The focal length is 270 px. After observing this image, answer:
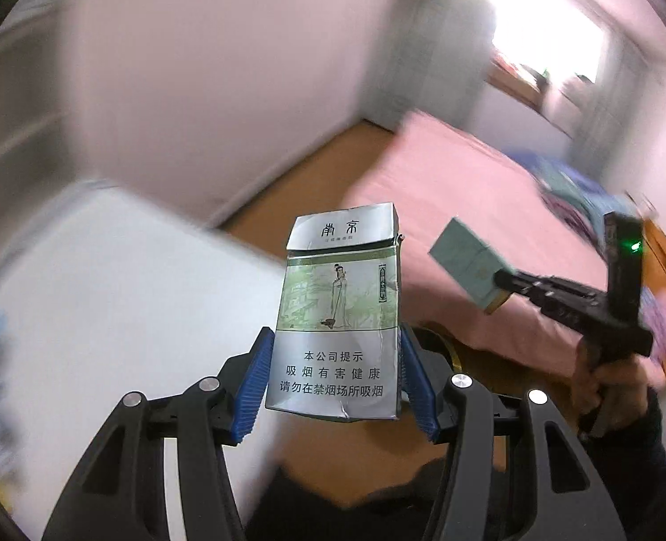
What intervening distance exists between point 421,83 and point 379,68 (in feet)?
1.481

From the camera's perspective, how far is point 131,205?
0.281m

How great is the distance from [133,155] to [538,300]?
837mm

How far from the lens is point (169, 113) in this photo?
0.568m

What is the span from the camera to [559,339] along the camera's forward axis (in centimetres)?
63.3

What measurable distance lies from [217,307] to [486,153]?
7.375 ft

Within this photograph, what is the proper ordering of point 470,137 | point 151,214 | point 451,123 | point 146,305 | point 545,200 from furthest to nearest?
point 451,123 → point 470,137 → point 545,200 → point 151,214 → point 146,305

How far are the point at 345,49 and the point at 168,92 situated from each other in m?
1.332

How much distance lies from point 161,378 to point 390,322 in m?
0.184

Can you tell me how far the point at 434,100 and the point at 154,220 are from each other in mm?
2877

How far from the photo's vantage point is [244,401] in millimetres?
74

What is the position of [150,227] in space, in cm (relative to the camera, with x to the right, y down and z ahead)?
(-21.5, -4.9, 26.6)

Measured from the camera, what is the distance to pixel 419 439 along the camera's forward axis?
0.758 meters

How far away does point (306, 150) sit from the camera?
1653mm

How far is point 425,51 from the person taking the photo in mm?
1923

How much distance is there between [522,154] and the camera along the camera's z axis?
2.125 metres

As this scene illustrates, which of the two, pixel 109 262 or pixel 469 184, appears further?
pixel 469 184

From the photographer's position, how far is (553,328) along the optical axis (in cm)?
63.4

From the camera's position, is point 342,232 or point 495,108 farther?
point 495,108

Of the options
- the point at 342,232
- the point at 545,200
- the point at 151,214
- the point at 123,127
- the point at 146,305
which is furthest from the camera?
the point at 545,200

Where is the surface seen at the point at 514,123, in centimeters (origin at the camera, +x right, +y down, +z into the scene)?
(186.5, -148.7, 203.4)

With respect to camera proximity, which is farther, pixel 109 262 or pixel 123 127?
pixel 123 127

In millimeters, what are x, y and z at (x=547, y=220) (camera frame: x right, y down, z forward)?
(1330, -301, 1278)
